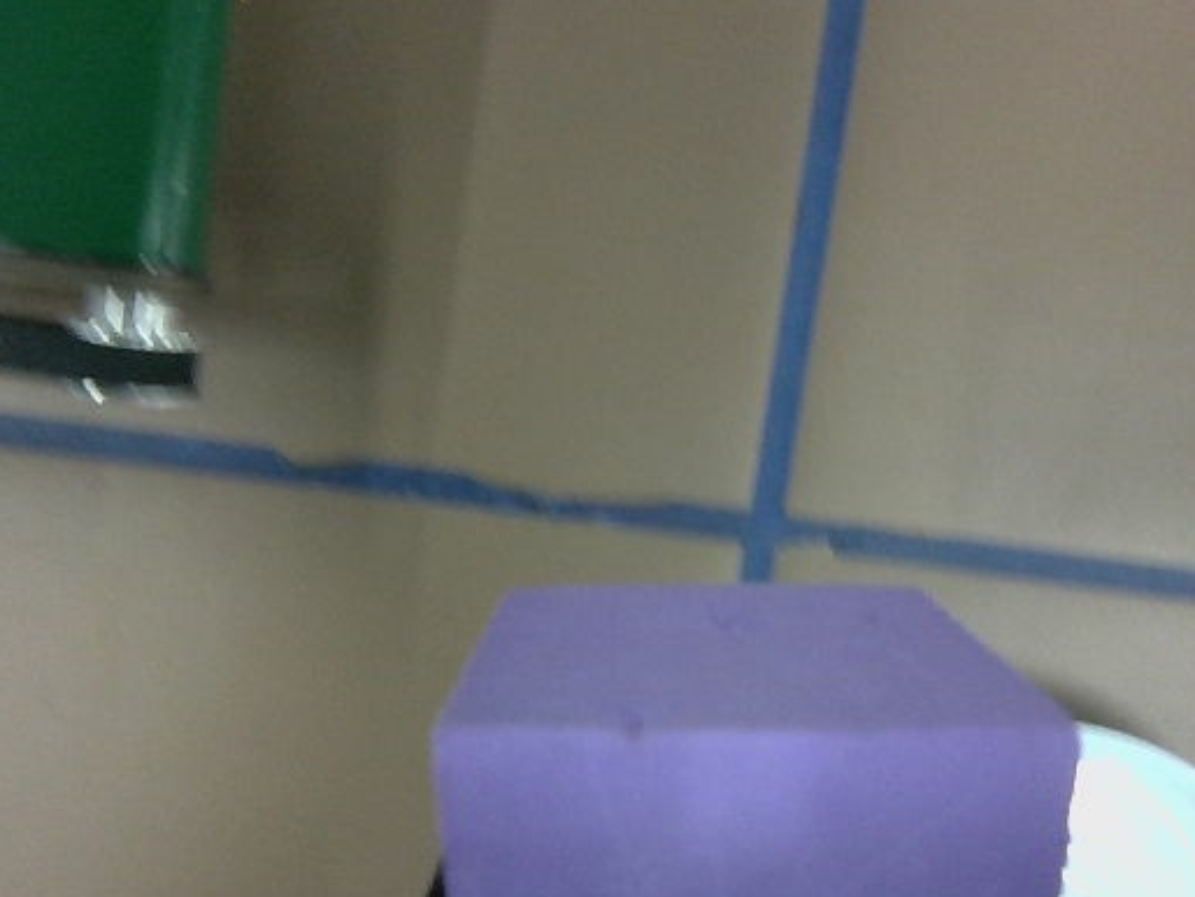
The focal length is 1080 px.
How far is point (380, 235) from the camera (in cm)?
28.4
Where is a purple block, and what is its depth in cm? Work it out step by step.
Pixel: (731, 800)
Edge pixels: (440, 800), (1068, 800)
Span in the image = 1068 - 440 = 628 px
Actual span ≈ 5.8 cm
Distance = focal length · actual span / span in the image = 1080 · 5.8 / 628 = 10.0 cm
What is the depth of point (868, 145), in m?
0.289
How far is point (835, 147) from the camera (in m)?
0.289
